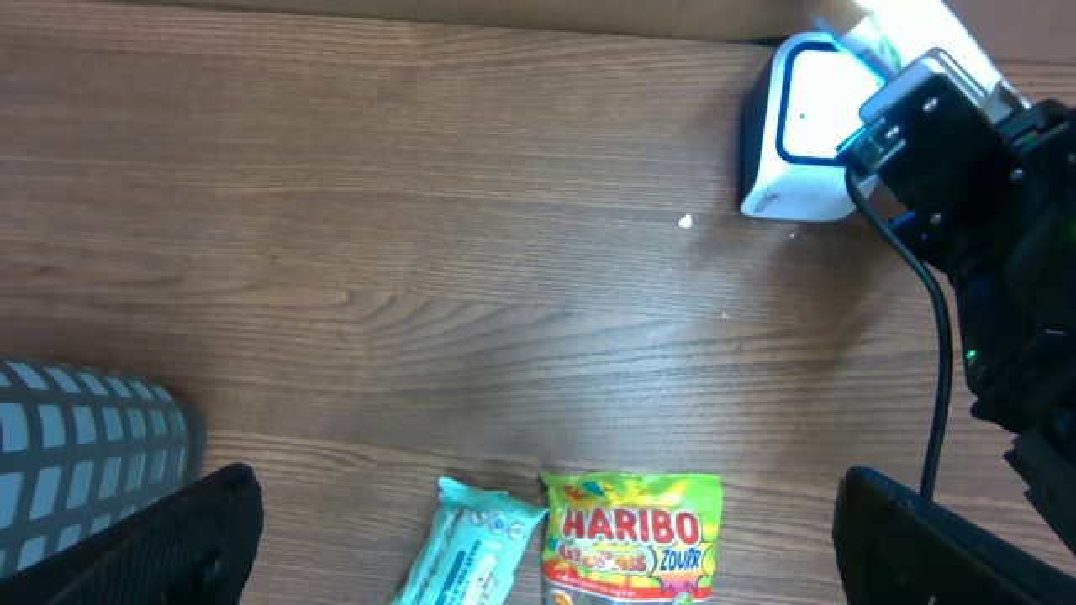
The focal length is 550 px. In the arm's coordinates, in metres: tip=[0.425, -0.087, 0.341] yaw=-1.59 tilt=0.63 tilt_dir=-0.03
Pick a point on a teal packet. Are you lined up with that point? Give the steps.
Teal packet: at (464, 565)
Going straight down, the gripper lands at: (532, 422)
Gap right in the image ~ -0.047 m
Gap up in the image ~ -0.099 m
Image right, in the arm's axes = (cos(yaw), sin(yaw)) = (cos(-1.59), sin(-1.59)) = (-0.019, -1.000)
Image up, in the arm's axes = (-sin(yaw), cos(yaw)) = (1.000, -0.019)
Move = gap right * image right + gap up * image up = -0.047 * (-0.019, -1.000) + (-0.099) * (1.000, -0.019) = (-0.098, 0.049) m
New position = tip + move = (0.425, -0.087) + (-0.098, 0.049) = (0.327, -0.038) m
Distance to move = sqrt((-0.098)**2 + 0.049**2) = 0.110 m
Lined up (within 0.02 m)? 0.110 >= 0.02, so no
